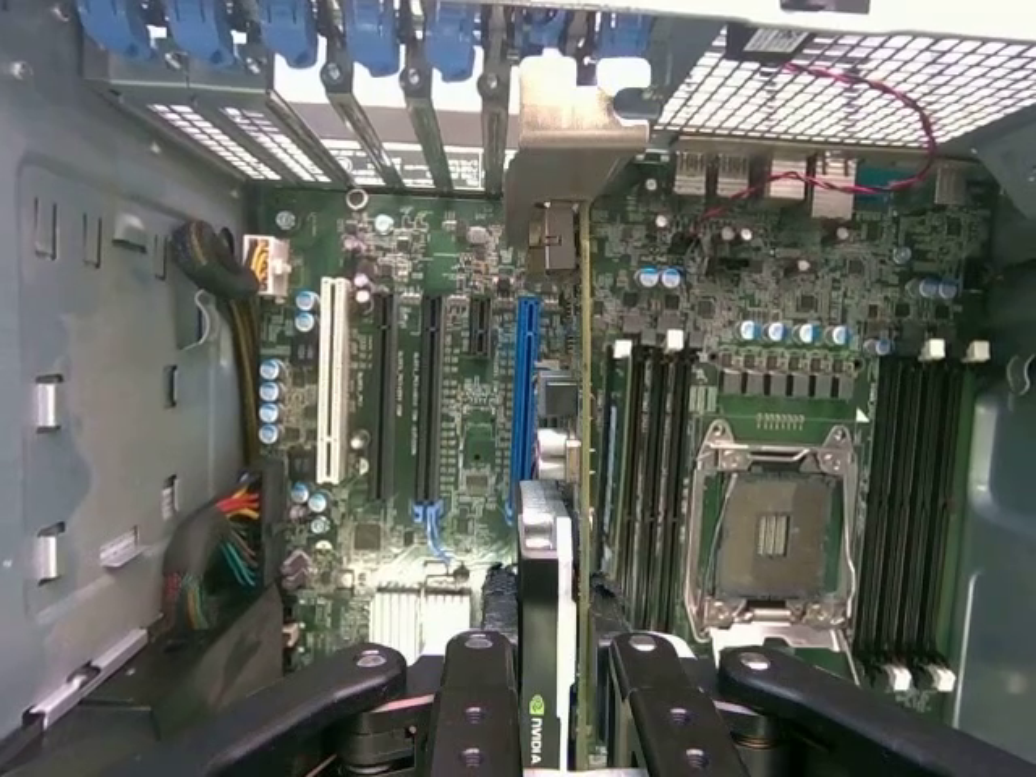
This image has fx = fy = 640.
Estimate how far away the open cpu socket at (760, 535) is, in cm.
28.8
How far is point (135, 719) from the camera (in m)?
0.16
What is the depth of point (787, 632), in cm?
28.5
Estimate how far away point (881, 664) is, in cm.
28.5
